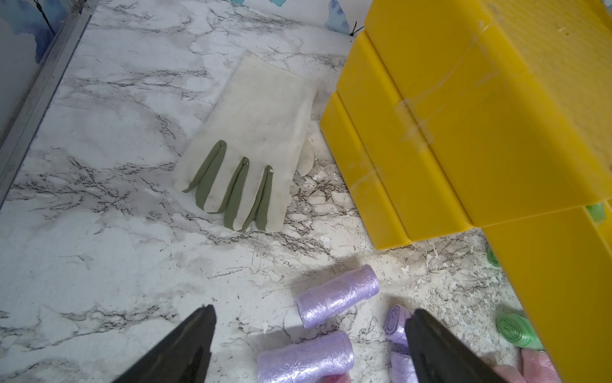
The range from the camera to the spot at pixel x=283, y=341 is 247 millimeters.
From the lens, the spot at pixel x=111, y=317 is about 217 millimeters away.
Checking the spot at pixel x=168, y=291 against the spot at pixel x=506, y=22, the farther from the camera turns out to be the spot at pixel x=168, y=291.
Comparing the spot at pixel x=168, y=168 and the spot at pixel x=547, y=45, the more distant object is the spot at pixel x=168, y=168.
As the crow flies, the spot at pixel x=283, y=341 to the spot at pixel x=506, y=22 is 319 millimeters.
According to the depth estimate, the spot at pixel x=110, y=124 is 273 millimeters from the camera.
